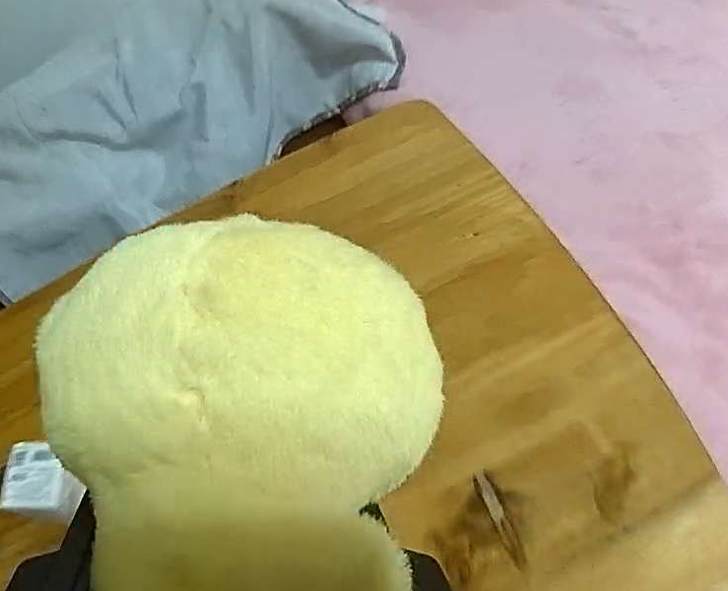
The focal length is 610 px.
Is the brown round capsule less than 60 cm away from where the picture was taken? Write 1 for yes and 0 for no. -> This photo doesn't show any brown round capsule.
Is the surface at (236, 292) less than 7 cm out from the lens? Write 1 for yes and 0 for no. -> 0
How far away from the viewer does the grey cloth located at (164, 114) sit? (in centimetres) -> From the lens, the grey cloth located at (164, 114) is about 62.5 cm away.
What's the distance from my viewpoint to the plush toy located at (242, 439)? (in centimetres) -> From the viewpoint of this photo, the plush toy located at (242, 439) is 8.2 cm away.
